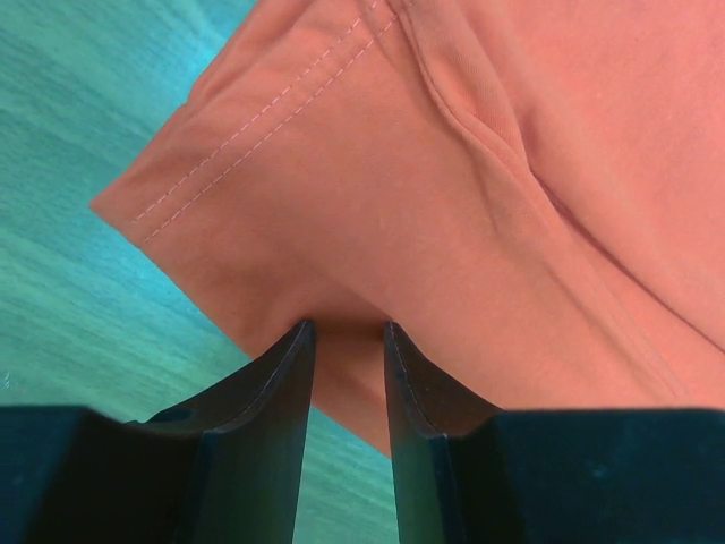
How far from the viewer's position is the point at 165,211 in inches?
5.40

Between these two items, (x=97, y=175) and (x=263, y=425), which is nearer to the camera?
(x=263, y=425)

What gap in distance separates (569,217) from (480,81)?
58 millimetres

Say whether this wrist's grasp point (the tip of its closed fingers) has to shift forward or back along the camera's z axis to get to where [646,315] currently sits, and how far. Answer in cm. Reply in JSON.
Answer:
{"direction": "forward", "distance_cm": 2.1}

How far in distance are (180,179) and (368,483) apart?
0.130m

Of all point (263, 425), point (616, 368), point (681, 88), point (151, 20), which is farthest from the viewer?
point (616, 368)

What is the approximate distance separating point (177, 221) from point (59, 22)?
62 millimetres

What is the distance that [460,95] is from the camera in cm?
13.9

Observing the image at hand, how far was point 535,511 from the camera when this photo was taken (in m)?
0.029

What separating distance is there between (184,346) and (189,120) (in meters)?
0.073

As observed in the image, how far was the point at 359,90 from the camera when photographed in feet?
0.448

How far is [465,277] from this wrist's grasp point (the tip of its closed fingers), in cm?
4.6

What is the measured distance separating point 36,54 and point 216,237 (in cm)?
7.0

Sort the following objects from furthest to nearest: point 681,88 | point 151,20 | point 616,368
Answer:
1. point 616,368
2. point 681,88
3. point 151,20

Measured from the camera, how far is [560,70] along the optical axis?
0.142 m

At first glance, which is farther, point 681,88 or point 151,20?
point 681,88

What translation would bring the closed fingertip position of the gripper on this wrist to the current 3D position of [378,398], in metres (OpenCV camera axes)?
(0.011, 0.026, 0.016)

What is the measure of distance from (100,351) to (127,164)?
63 millimetres

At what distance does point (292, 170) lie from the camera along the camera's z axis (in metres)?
0.139

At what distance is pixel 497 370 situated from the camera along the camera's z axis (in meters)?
0.167

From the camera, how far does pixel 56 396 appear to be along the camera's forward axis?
0.150 metres

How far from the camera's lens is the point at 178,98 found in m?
0.131

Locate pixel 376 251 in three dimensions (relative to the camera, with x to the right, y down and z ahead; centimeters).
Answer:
(0.4, -0.9, 15.0)

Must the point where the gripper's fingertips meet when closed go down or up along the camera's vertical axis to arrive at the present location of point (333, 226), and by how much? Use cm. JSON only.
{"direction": "up", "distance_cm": 3.5}

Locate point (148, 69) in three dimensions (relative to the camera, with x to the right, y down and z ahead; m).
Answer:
(-0.063, -0.061, 0.128)

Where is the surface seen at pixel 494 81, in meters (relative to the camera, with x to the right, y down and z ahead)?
(0.040, -0.061, 0.137)
